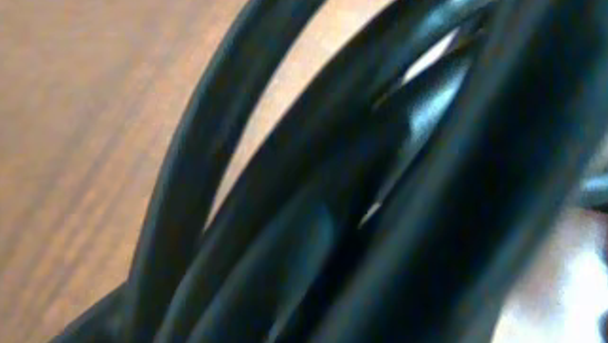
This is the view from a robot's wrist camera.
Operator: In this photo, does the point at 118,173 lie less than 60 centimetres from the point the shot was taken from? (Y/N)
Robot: Y.
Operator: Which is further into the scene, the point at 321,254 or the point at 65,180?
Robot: The point at 65,180.
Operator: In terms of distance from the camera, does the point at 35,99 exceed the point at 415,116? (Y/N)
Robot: Y.
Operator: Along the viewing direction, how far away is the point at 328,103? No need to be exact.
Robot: 7 centimetres.
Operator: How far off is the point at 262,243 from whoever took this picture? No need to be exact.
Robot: 7 centimetres.
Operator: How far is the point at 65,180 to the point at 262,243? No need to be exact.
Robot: 34 centimetres.
